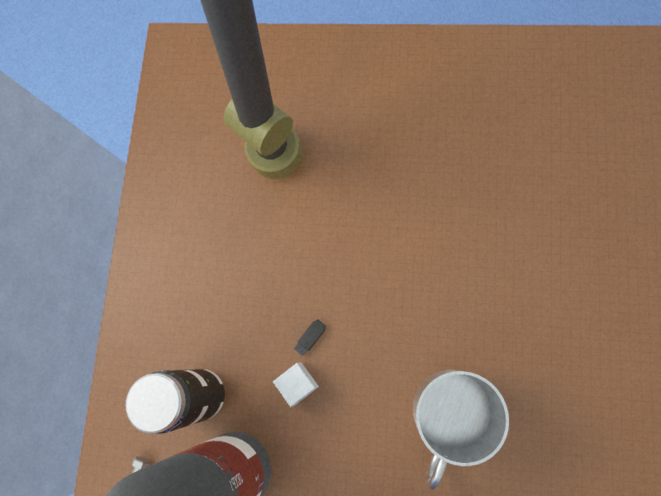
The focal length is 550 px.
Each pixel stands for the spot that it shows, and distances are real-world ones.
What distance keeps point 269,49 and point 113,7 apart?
138.3 centimetres

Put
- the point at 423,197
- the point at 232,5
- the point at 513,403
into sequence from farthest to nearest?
the point at 423,197
the point at 513,403
the point at 232,5

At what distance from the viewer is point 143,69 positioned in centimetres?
76.7

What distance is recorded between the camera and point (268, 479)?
62.9cm

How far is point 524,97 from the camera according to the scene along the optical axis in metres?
0.698

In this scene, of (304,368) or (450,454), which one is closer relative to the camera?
(450,454)

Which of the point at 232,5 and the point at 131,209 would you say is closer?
the point at 232,5

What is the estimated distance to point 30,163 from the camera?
42.40 inches

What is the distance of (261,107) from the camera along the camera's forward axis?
564 mm

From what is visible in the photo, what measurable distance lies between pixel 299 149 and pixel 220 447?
0.361m

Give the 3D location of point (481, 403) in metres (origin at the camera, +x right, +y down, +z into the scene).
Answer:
(0.172, 0.178, 0.626)

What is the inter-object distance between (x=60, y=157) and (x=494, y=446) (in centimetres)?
104.7

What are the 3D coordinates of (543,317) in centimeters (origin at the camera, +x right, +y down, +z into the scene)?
(24.9, 8.1, 64.1)

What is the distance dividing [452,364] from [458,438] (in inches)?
3.22

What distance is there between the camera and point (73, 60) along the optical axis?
182.3 cm

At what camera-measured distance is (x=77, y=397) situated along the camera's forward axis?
1.284 metres

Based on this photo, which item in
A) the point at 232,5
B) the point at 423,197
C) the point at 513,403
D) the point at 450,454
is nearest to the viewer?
the point at 232,5

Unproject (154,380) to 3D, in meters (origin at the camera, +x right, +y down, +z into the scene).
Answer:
(-0.172, 0.129, 0.533)

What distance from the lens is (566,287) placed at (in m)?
0.645

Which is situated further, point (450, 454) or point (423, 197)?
point (423, 197)

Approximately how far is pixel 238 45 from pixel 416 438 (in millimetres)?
460

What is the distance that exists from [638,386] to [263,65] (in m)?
0.533

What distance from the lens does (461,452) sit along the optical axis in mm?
594
